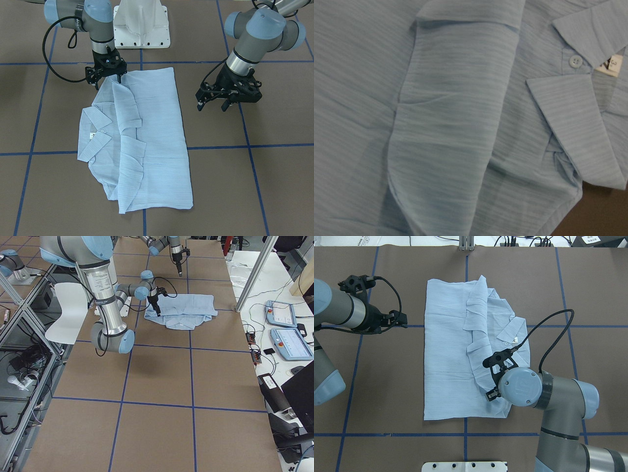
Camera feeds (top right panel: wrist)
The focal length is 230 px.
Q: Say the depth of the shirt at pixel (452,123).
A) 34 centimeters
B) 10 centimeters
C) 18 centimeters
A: C
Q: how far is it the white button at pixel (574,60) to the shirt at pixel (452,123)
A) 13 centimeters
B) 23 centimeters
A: A
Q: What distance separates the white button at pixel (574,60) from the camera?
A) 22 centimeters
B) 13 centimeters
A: A
